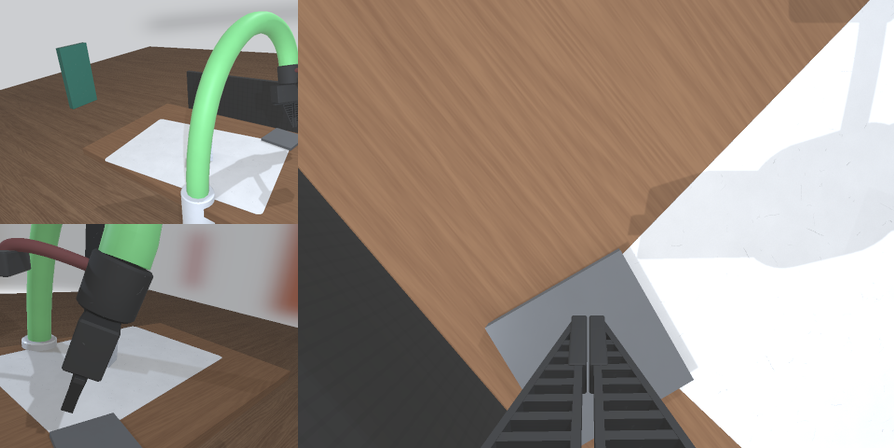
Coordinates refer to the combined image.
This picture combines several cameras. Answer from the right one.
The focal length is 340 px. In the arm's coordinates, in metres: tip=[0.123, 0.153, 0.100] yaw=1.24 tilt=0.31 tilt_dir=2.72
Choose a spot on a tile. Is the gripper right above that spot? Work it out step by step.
Tile: pixel (587, 297)
Spot straight below the gripper: (585, 296)
Gap right in the picture ≈ 0.002 m
Gap up in the picture ≈ 0.000 m
Picture right, in the arm's axes = (cos(yaw), sin(yaw)) = (cos(1.24), sin(1.24)) = (0.325, 0.946)
Picture up, in the arm's axes = (-sin(yaw), cos(yaw)) = (-0.946, 0.325)
Move = gap right × picture right + gap up × picture up = 0.002 × (0.325, 0.946) + 0.000 × (-0.946, 0.325) = (0.001, 0.002) m
Target = tip + move = (0.123, 0.153) + (0.001, 0.002) = (0.124, 0.155) m
Length of the move = √(0.001² + 0.002²) = 0.002 m
Lined up (within 0.02 m)? 0.002 < 0.02, so yes
